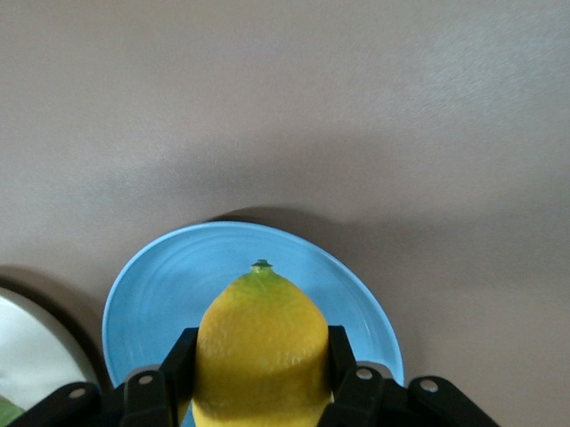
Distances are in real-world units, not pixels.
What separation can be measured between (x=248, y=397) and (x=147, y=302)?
0.143 meters

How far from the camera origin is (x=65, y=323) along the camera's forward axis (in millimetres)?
284

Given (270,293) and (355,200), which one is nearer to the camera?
(270,293)

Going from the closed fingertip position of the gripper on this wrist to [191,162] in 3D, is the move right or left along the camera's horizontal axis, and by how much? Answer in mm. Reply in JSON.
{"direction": "left", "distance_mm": 53}

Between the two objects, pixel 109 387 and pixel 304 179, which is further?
pixel 109 387

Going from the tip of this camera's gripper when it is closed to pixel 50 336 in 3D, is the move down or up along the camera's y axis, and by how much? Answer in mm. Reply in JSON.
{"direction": "down", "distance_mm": 31}

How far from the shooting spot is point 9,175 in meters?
0.261

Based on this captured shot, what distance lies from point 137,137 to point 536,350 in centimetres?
28.8

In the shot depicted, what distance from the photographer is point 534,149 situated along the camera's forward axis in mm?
184

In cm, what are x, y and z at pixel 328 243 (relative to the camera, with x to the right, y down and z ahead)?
(2.6, 1.8, 22.0)

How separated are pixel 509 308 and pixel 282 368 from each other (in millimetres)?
156

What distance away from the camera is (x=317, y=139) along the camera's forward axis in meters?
0.206

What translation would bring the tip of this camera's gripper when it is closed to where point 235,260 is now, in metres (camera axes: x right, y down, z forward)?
(-0.023, -0.030, 0.061)

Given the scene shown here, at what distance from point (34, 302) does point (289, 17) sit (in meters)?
0.298

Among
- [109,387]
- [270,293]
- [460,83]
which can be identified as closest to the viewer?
[270,293]

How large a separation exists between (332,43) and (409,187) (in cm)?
9.3

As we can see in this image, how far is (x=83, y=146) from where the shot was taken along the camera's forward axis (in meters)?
0.242

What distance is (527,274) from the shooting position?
0.655 feet

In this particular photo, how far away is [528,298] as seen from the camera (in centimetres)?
20.3

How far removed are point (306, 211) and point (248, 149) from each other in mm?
54

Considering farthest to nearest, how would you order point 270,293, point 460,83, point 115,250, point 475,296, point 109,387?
point 109,387
point 115,250
point 475,296
point 460,83
point 270,293

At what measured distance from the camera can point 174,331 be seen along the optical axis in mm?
249

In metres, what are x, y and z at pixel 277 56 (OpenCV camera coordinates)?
(-0.006, -0.092, 0.200)

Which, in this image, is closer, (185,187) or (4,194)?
(185,187)

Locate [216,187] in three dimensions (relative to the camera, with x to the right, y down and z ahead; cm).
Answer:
(-4.6, -1.8, 22.7)

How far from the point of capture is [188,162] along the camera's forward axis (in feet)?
0.747

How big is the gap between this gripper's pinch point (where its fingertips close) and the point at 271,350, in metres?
0.032
